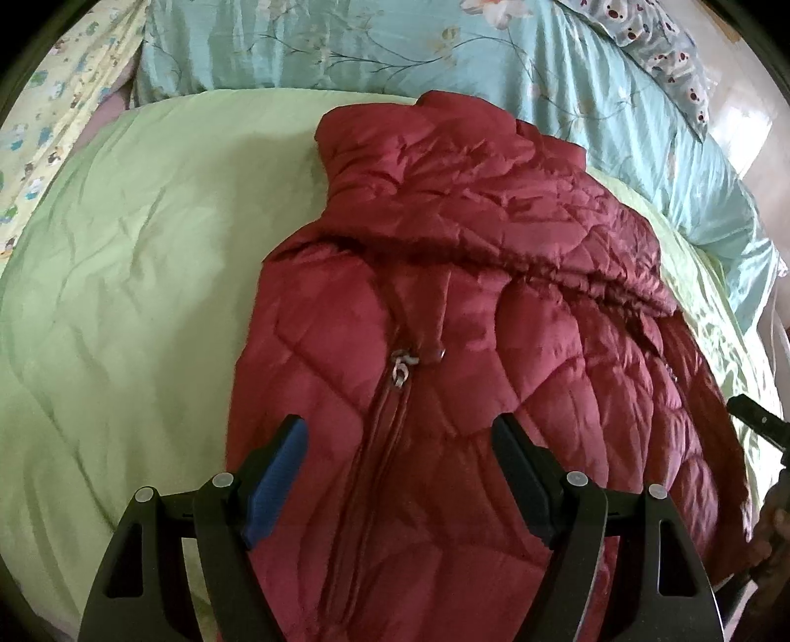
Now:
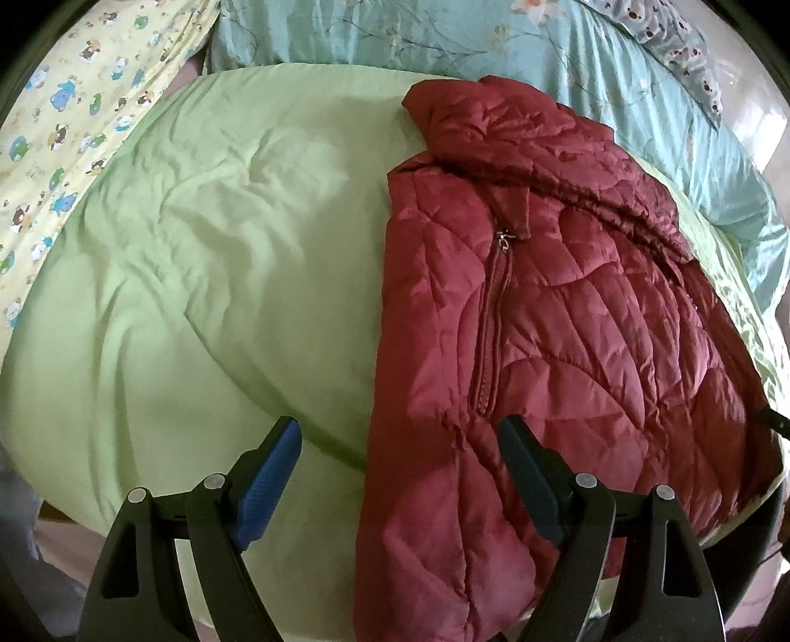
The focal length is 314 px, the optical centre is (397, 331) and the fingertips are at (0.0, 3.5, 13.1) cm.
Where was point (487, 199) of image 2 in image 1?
[386, 295]
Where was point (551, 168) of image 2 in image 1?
[489, 233]
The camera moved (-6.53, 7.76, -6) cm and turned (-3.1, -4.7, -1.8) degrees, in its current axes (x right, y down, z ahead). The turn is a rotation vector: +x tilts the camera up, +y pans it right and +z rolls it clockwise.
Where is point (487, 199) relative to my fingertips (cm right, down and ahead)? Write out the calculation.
Same point in image 1: (386, 295)
Lens distortion: too large to triangulate
Estimated depth: about 22.6 cm
Right of the camera: about 7.1 cm
Down from the camera: about -10.4 cm
From the fingertips = (right, down, depth) - fingertips = (7.1, -10.4, 22.6) - (0.0, 3.5, 13.1) = (7.1, -13.9, 9.5) cm
Is that point where the fingertips would close? no
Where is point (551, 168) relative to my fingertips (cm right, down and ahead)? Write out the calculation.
Same point in image 1: (489, 233)
Lens distortion: too large to triangulate
Estimated depth: about 22.9 cm
Right of the camera: about 13.9 cm
Down from the camera: about -14.6 cm
From the fingertips = (right, down, depth) - fingertips = (13.9, -14.6, 22.9) - (0.0, 3.5, 13.1) = (13.9, -18.1, 9.8) cm
Is that point where the fingertips would close? no
